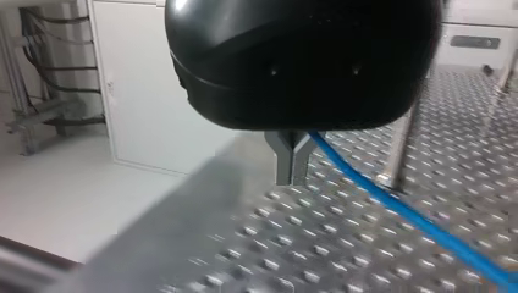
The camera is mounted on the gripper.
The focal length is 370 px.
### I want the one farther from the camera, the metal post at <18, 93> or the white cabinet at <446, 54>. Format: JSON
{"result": "metal post"}

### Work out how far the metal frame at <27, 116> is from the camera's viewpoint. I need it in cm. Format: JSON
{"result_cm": 166.5}

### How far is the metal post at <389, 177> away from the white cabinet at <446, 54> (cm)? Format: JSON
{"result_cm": 93.3}

